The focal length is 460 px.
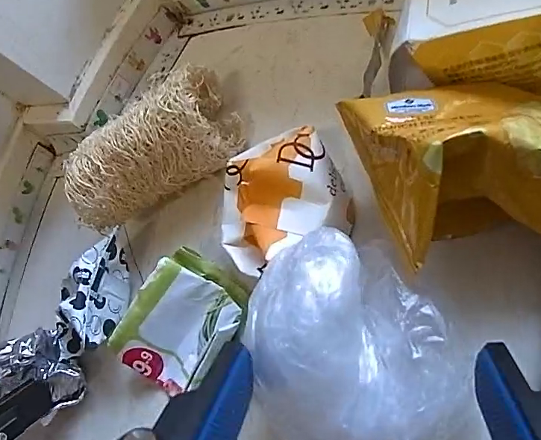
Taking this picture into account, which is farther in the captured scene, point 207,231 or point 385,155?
point 207,231

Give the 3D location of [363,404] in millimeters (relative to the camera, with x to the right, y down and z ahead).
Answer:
(22, 46, 106)

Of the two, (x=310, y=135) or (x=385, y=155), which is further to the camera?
(x=310, y=135)

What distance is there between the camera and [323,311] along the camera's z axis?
0.106 m

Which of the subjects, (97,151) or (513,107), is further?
(97,151)

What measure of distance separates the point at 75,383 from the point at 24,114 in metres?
0.204

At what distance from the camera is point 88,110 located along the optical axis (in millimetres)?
254

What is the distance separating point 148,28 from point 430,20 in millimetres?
203

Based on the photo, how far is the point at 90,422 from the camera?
21.2 cm

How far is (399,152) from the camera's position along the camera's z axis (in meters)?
0.113

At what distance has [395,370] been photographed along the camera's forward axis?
0.353 feet

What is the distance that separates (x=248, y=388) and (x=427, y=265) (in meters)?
0.072

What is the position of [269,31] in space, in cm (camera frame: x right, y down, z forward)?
(-0.4, -10.3, 23.8)

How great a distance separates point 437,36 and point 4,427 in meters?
0.234

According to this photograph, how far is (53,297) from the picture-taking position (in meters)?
0.266

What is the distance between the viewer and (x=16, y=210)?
30.7 centimetres

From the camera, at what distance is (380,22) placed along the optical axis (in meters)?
0.189

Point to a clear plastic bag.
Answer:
[362, 351]

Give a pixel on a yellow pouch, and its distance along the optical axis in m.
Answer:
(474,164), 0.107 m
